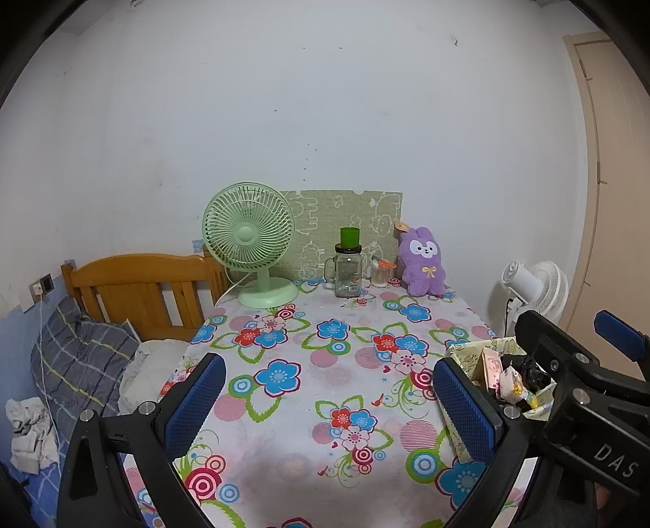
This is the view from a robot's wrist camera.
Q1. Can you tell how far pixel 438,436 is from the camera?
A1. I'd estimate 11 in.

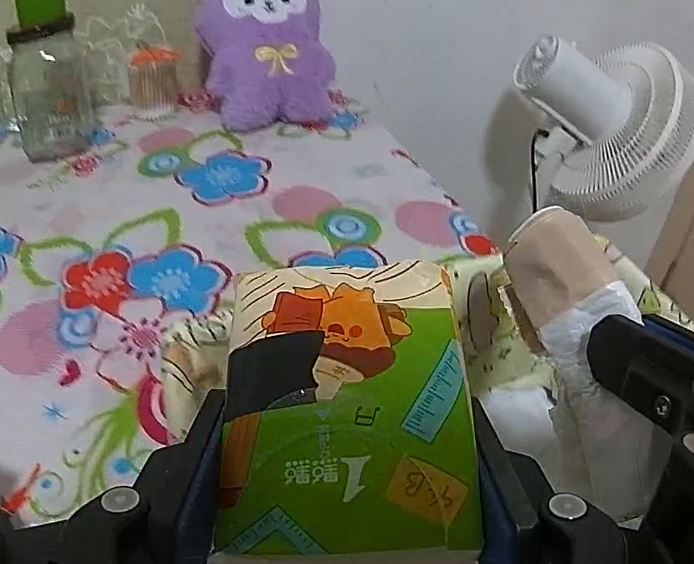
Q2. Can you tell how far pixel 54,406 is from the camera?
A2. I'd estimate 10 in.

